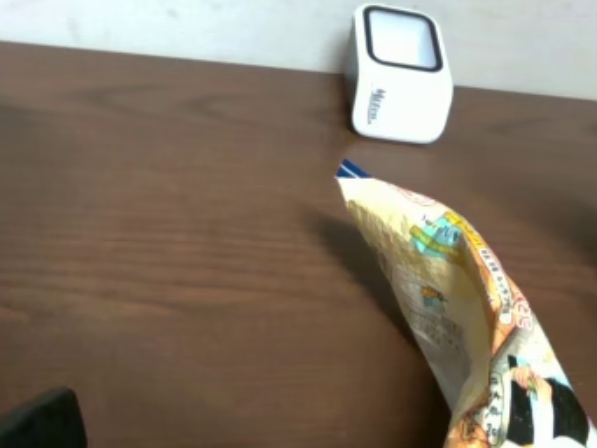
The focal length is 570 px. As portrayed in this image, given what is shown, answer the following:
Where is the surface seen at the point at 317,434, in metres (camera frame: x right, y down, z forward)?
(0.010, 0.100, 0.269)

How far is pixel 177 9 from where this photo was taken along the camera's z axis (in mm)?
554

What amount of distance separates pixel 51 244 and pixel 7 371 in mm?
90

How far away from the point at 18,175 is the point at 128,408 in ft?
0.653

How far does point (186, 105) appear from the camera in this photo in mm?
505

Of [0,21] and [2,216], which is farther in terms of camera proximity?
[0,21]

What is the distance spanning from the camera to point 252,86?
21.91 inches

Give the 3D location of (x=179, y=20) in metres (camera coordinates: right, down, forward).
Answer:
(-0.114, -0.197, 0.560)

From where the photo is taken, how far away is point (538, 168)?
52.5 centimetres

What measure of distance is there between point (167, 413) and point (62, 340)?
6.8cm

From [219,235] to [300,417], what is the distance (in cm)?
14.1

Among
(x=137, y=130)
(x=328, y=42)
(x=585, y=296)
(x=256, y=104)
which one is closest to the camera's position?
(x=585, y=296)

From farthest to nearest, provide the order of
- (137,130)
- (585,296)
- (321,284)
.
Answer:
(137,130), (585,296), (321,284)

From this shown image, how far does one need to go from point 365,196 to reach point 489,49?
41.5 centimetres

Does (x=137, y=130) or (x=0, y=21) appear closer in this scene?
(x=137, y=130)

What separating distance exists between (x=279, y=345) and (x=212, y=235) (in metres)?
0.098

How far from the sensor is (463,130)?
0.560 metres

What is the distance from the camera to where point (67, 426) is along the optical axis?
96mm

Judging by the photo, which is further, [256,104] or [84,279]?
[256,104]

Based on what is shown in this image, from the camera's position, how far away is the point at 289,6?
567 millimetres

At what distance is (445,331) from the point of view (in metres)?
0.276

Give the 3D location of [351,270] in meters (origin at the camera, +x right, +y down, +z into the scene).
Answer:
(0.035, 0.030, 0.367)

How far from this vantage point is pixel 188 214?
385mm
